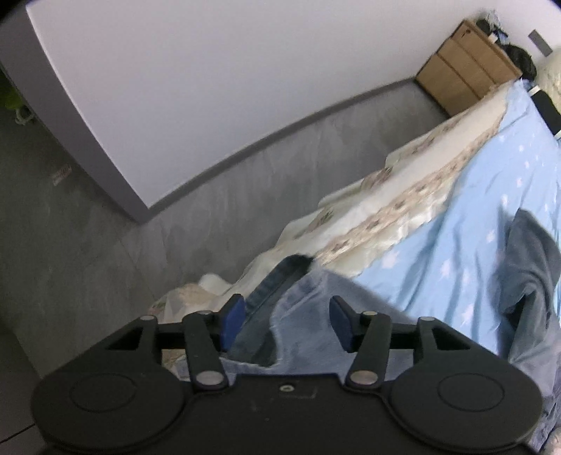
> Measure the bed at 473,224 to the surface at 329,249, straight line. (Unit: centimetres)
24.8
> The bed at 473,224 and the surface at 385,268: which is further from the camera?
bed at 473,224
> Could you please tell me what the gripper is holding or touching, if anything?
Apparently a grey-blue cloth
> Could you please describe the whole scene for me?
This is a wide-angle view of a room with a grey floor and a plain pale wall. A bed with light blue and patterned cream fabric runs along the right side, with grey-blue cloth lying on it and near the gripper. A wooden piece of furniture stands at the far end, and the dark gripper fills the bottom of the view.
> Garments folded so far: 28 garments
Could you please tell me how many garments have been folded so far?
So far, 28 garments have been folded.
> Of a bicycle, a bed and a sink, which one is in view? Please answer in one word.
Bed
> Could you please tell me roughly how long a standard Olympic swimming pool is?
A standard Olympic swimming pool is 50 metres long.
